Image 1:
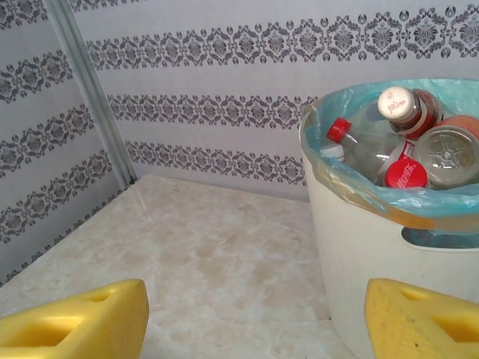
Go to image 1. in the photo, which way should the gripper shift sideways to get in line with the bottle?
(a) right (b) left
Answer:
a
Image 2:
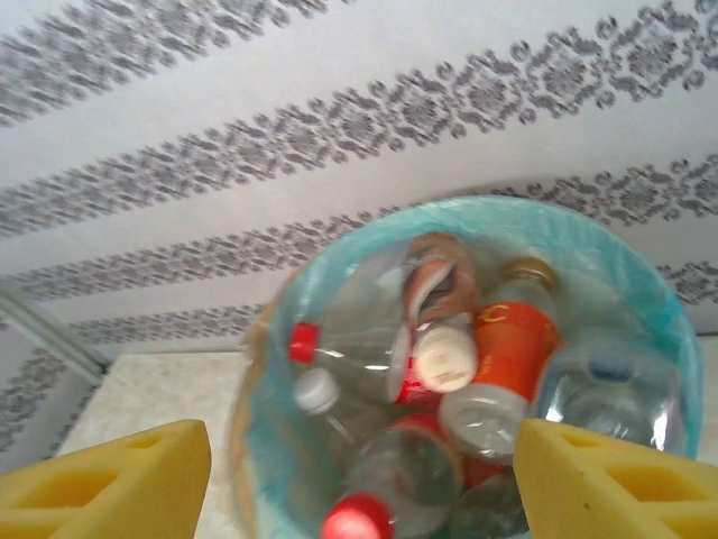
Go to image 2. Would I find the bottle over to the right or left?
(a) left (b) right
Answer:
b
